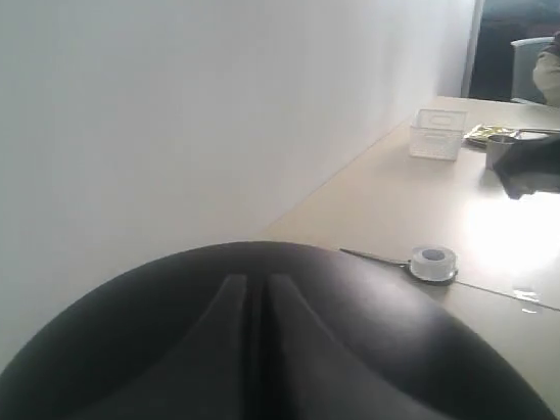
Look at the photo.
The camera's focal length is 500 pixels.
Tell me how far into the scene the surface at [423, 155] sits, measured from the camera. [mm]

It's about 1379 mm away.

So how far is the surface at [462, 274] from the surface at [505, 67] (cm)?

Straight line: 181 cm.

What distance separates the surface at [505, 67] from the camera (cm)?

Around 234 cm.

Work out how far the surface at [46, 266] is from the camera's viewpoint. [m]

I'd estimate 0.56 m.

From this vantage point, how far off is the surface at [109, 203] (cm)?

Roughly 62 cm from the viewpoint.

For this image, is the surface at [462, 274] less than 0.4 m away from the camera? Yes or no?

No.

